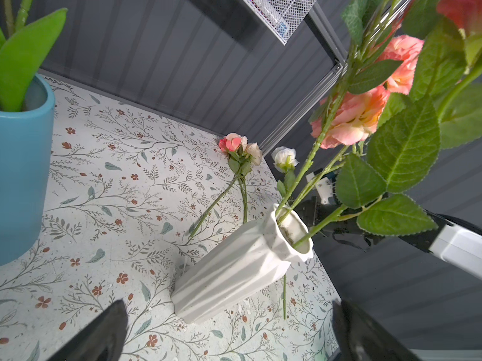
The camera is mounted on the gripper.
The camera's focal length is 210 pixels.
Input: Starting at the long leaf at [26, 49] and applying the offset to the pink-budded flower at [356, 120] twice, on which side of the pink-budded flower at [356, 120] do you land, left or right?
Options: right | left
Output: right
Input: Would the left-right distance between the pink-budded flower at [356, 120] and the long leaf start shrinking if the pink-budded flower at [356, 120] rolled toward the left of the picture?
Options: yes | no
Output: yes
